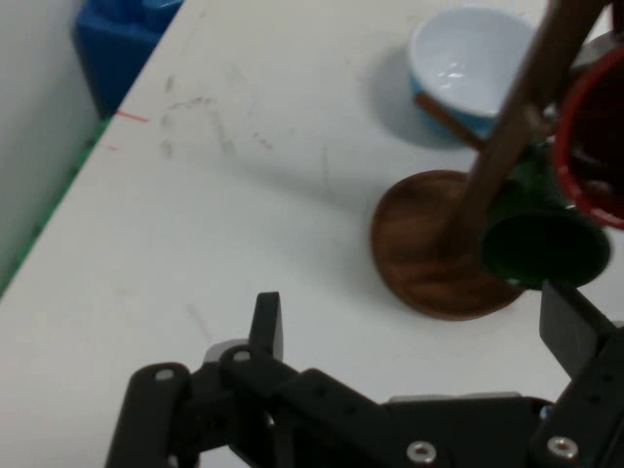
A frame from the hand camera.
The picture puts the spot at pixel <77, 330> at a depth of 455 millimeters.
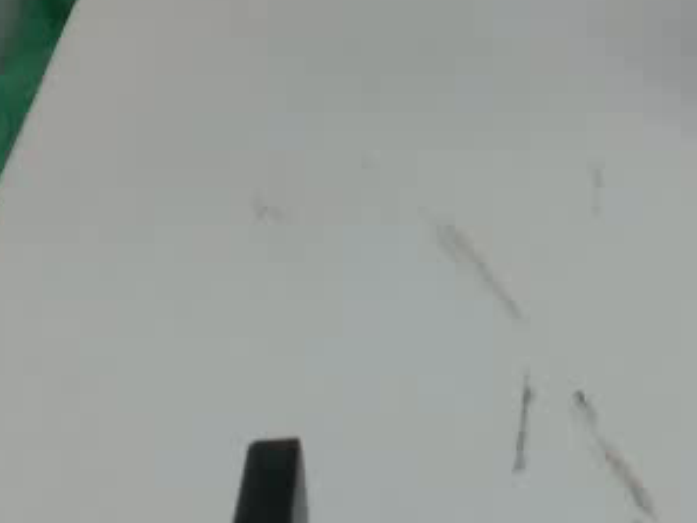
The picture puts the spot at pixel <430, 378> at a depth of 408 millimeters.
